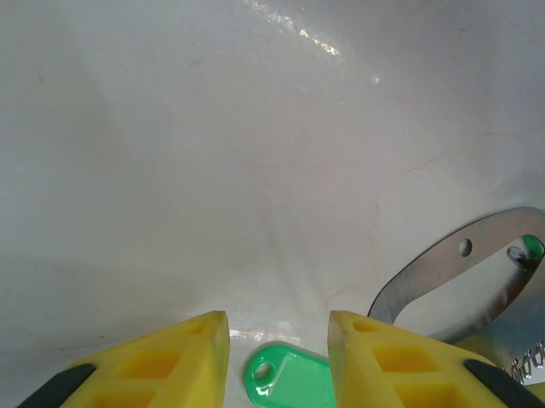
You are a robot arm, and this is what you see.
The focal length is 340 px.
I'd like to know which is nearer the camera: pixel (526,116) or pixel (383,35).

pixel (383,35)

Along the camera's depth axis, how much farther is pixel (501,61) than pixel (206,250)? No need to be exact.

about 4 cm

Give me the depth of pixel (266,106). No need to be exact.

about 10 cm

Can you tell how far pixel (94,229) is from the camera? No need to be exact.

about 9 cm

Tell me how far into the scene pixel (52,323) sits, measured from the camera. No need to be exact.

about 9 cm

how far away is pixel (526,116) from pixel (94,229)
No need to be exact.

about 19 cm

